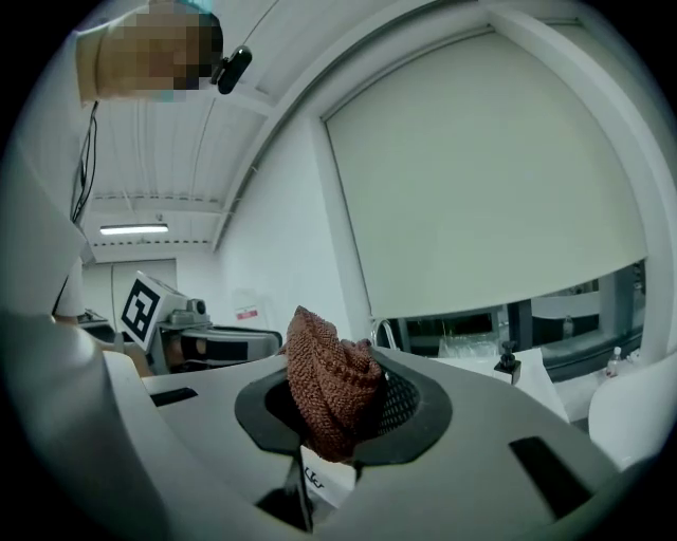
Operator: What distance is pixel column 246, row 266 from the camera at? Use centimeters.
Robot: Looks like 172.8 centimeters.
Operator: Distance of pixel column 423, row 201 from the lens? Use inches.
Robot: 26.5 inches.
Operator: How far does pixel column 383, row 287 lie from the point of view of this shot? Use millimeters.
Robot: Approximately 836 millimeters.
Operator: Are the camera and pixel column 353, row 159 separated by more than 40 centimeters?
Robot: Yes
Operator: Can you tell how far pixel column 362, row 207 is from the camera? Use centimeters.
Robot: Close to 89.2 centimeters.
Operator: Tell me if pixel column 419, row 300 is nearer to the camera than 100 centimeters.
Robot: Yes
